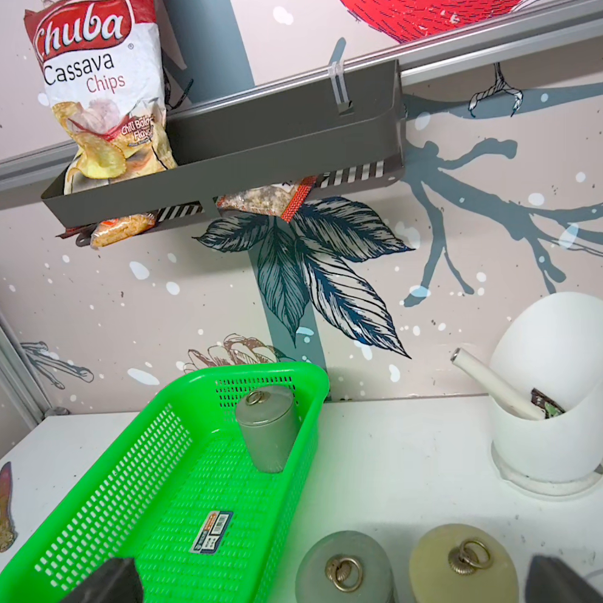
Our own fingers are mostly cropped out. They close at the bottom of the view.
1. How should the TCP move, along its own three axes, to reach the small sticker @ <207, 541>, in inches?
left: 5.8 inches, down: 12.8 inches and forward: 10.8 inches
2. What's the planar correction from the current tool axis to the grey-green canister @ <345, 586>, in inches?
right: 0.4 inches and down: 8.1 inches
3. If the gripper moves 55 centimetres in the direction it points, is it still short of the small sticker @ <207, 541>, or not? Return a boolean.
false
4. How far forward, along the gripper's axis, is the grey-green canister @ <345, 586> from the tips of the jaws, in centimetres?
~13.9 centimetres
